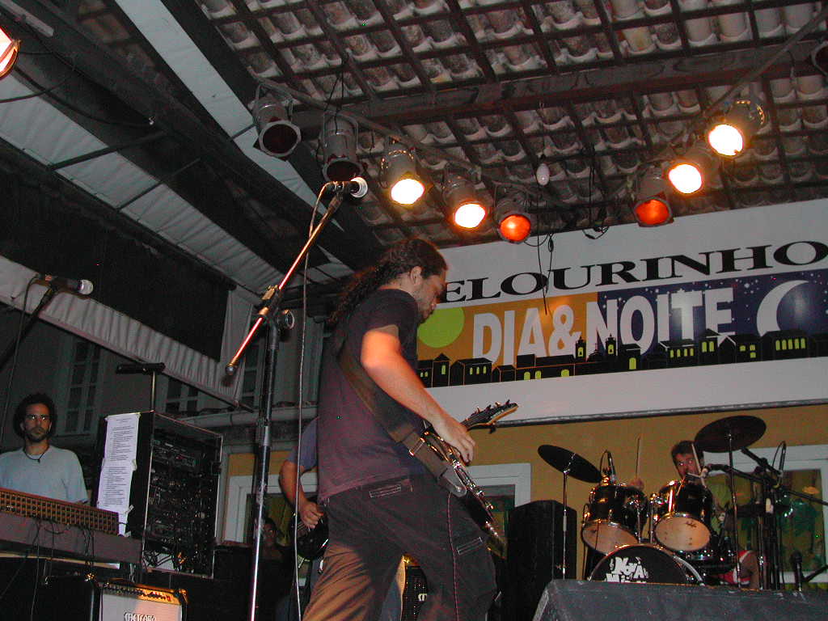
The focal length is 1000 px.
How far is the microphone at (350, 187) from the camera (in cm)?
247.1
